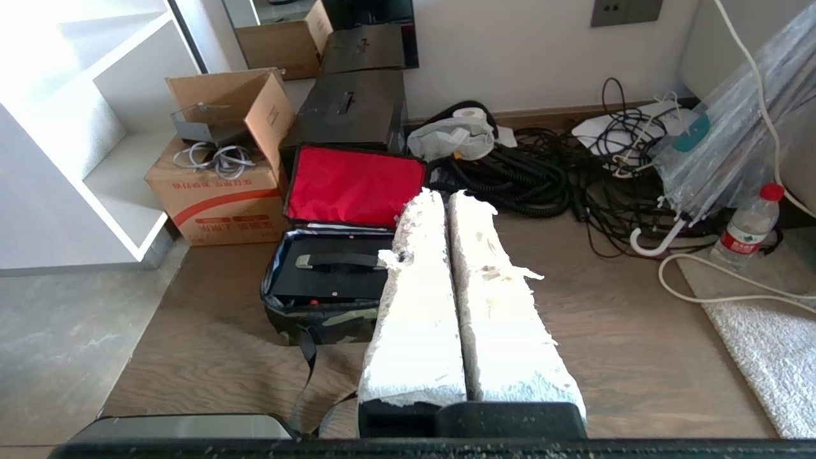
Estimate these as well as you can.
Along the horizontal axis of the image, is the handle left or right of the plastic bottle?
left
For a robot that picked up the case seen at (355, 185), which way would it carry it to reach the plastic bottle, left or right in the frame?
right
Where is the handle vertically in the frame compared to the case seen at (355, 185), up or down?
down
